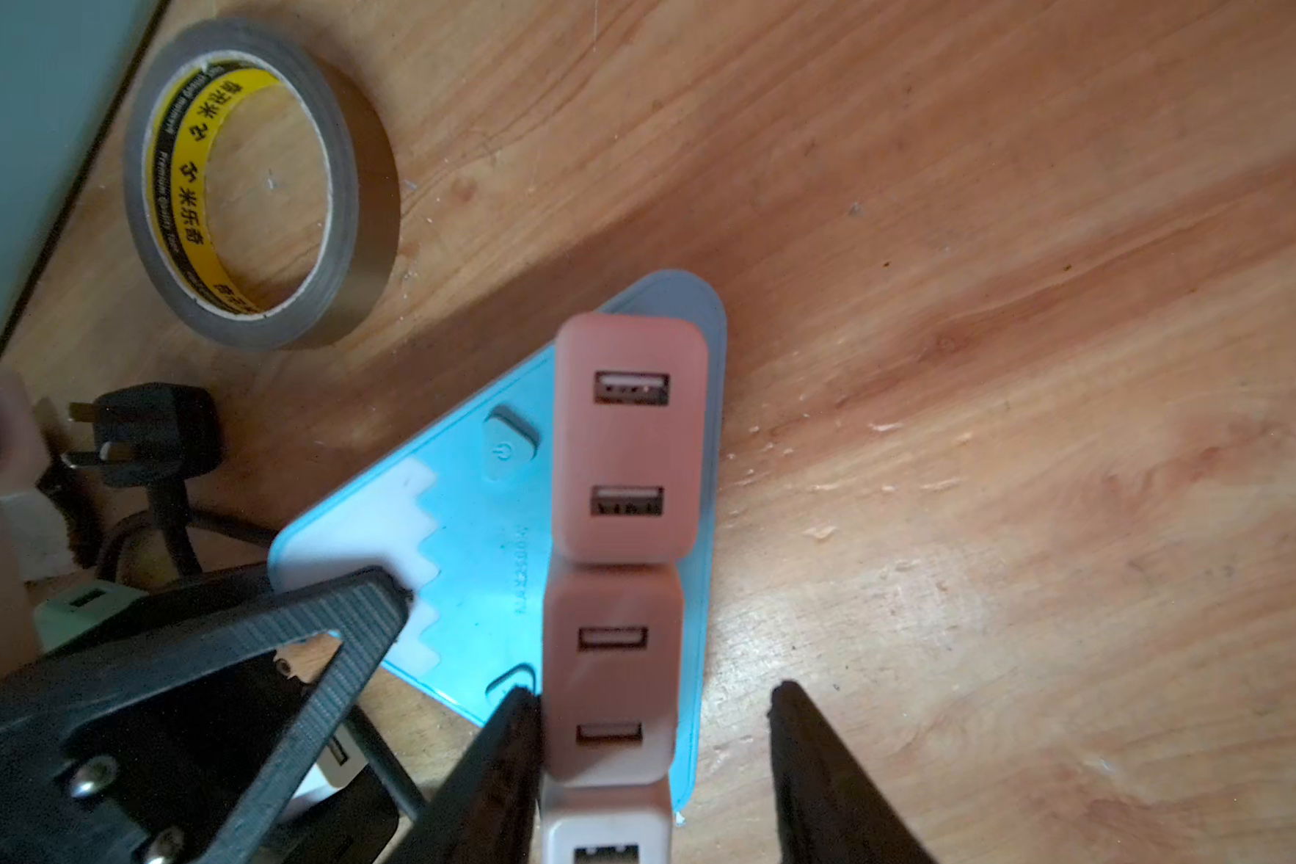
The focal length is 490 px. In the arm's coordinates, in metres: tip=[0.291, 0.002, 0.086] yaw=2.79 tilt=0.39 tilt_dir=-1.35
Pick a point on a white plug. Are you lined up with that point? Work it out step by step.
White plug: pixel (606, 830)
Where the gripper would land: (658, 712)
Error right in the picture ≈ -0.006 m
Error up in the picture ≈ -0.012 m
Picture right, in the arm's axes = (cos(yaw), sin(yaw)) = (cos(2.79), sin(2.79)) = (-0.939, 0.344)
Picture up, in the arm's axes = (-sin(yaw), cos(yaw)) = (-0.344, -0.939)
Move = error right × picture right + error up × picture up = -0.006 × (-0.939, 0.344) + (-0.012) × (-0.344, -0.939) = (0.010, 0.009) m
Goal = tip + move = (0.291, 0.002) + (0.010, 0.009) = (0.301, 0.011) m
Length of the move = √(0.010² + 0.009²) = 0.013 m
Lined up (within 0.02 m)? 0.013 < 0.02, so yes
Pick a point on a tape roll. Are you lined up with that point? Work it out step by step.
Tape roll: pixel (262, 191)
Where the gripper would land: (658, 712)
Error right in the picture ≈ -0.168 m
Error up in the picture ≈ 0.121 m
Picture right, in the arm's axes = (cos(yaw), sin(yaw)) = (cos(2.79), sin(2.79)) = (-0.939, 0.344)
Picture up, in the arm's axes = (-sin(yaw), cos(yaw)) = (-0.344, -0.939)
Move = error right × picture right + error up × picture up = -0.168 × (-0.939, 0.344) + 0.121 × (-0.344, -0.939) = (0.116, -0.171) m
Goal = tip + move = (0.291, 0.002) + (0.116, -0.171) = (0.407, -0.169) m
Length of the move = √(0.116² + (-0.171)²) = 0.207 m
Lined up (within 0.02 m)? 0.207 ≥ 0.02, so no
